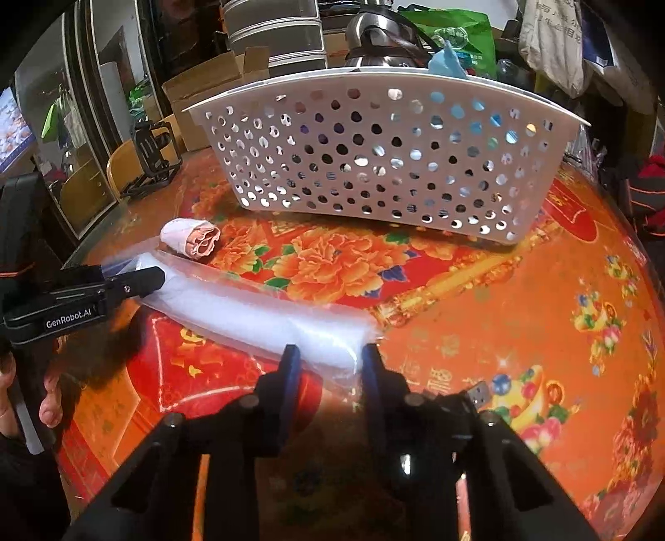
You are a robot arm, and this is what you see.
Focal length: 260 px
- Which one is deeper in the image, the spot at pixel (x=313, y=370) or the spot at pixel (x=207, y=82)?
- The spot at pixel (x=207, y=82)
- Which one is deeper in the image, the spot at pixel (x=183, y=196) or the spot at pixel (x=153, y=366)?
- The spot at pixel (x=183, y=196)
- Which one is deeper in the image, the spot at pixel (x=172, y=207) or the spot at pixel (x=261, y=303)?
- The spot at pixel (x=172, y=207)
- How far from the camera would you say the spot at pixel (x=402, y=147) is? Answer in cm.
- Roughly 13.2 centimeters
- What distance separates the spot at pixel (x=313, y=370) from the spot at pixel (x=207, y=82)? Answer in cm.
- Roughly 54.5 centimeters
